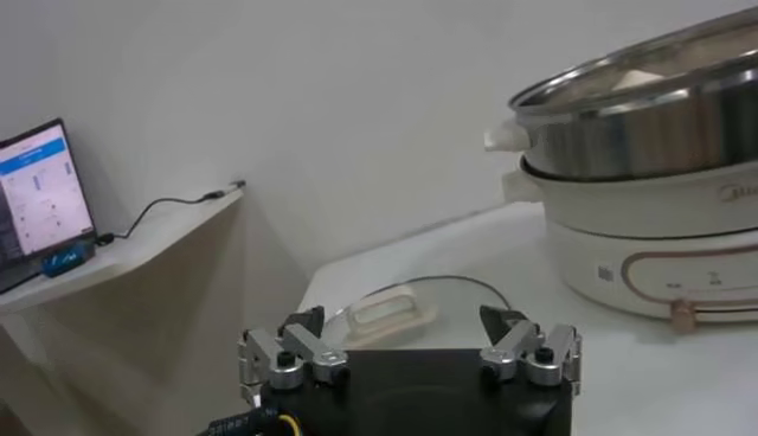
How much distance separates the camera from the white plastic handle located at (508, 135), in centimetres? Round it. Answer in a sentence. It's 40 centimetres away.
